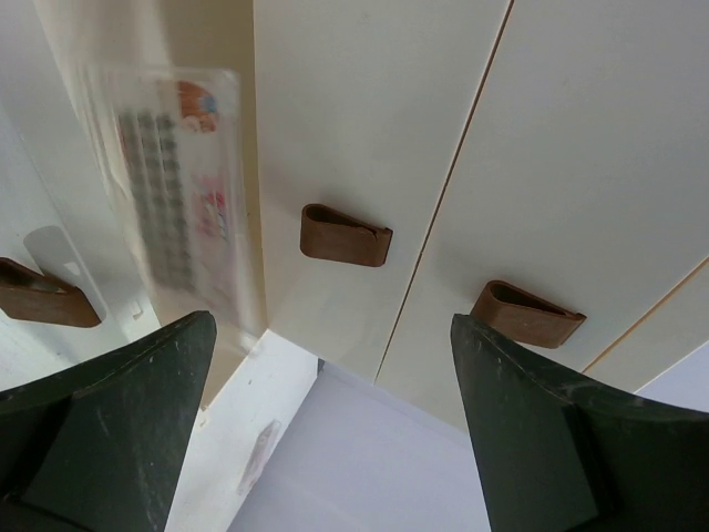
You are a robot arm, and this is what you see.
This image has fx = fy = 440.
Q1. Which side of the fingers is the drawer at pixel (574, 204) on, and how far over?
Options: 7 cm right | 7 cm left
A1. 7 cm right

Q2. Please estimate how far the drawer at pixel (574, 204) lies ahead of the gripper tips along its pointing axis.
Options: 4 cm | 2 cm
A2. 2 cm

